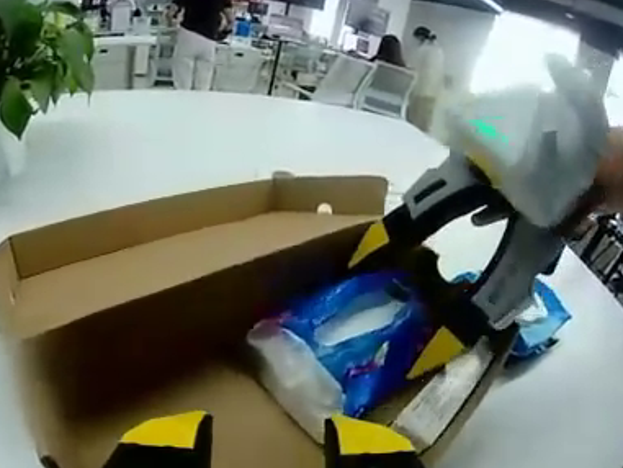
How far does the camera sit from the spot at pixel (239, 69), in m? 2.64
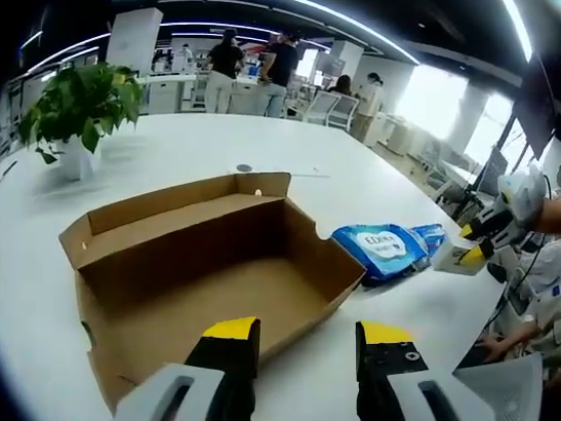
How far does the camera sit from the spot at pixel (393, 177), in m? 0.76
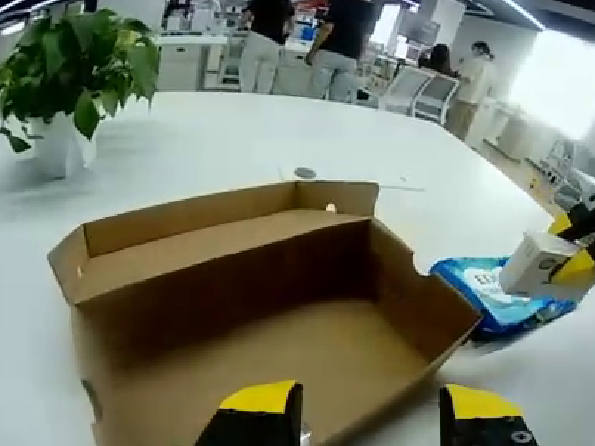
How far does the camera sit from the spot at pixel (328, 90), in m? 2.32
